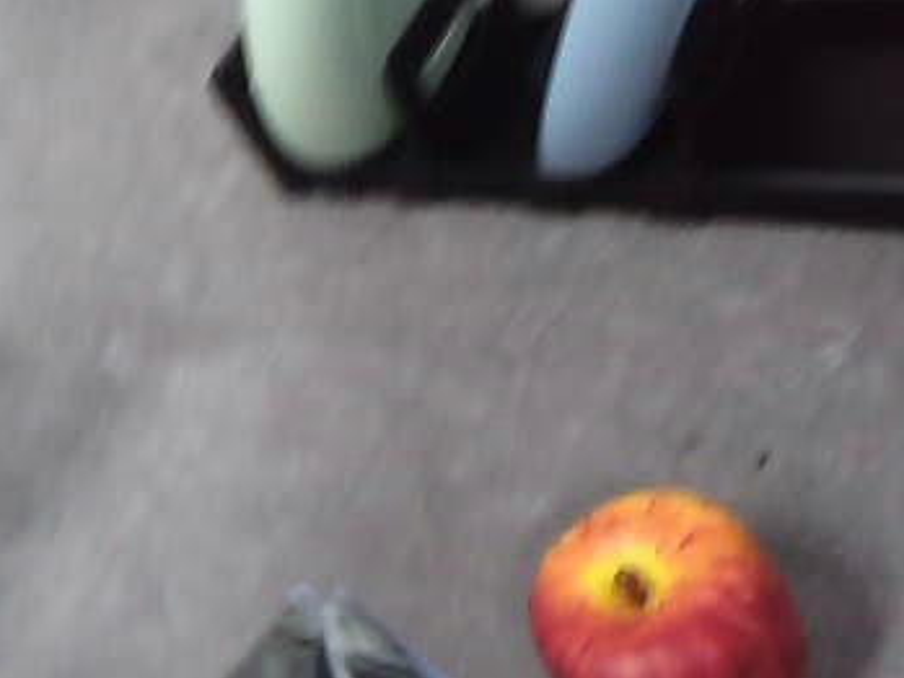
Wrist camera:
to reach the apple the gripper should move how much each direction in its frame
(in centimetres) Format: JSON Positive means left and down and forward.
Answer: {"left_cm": -9, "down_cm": 9, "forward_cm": 14}
